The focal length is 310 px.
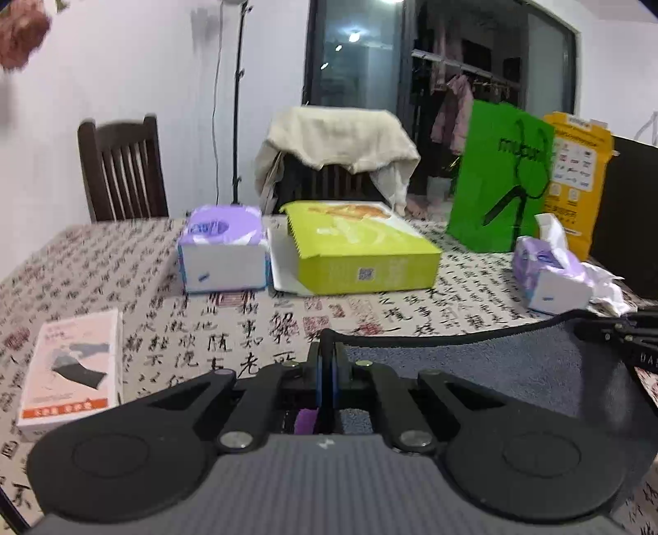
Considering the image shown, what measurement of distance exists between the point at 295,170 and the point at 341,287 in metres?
0.96

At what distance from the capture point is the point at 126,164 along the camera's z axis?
27.75 inches

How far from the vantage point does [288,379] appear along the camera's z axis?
94mm

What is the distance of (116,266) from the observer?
0.37 m

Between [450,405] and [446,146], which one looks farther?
[446,146]

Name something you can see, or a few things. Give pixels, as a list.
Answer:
- towel (513,370)

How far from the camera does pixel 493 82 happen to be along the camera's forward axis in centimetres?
235.3

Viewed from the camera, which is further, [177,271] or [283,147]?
[283,147]

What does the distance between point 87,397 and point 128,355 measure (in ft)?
0.24

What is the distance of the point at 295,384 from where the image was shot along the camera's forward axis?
92 mm

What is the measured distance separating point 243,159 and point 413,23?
1.44 meters

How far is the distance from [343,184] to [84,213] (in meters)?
1.01

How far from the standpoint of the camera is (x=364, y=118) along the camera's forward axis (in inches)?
46.32

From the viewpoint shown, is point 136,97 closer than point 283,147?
Yes

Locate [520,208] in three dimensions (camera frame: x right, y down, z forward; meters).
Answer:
(0.363, -0.123, 0.484)

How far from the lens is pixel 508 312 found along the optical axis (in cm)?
33.9

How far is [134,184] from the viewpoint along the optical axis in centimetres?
77.1

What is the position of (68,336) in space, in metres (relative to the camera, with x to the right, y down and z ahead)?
(-0.238, 0.058, 0.203)
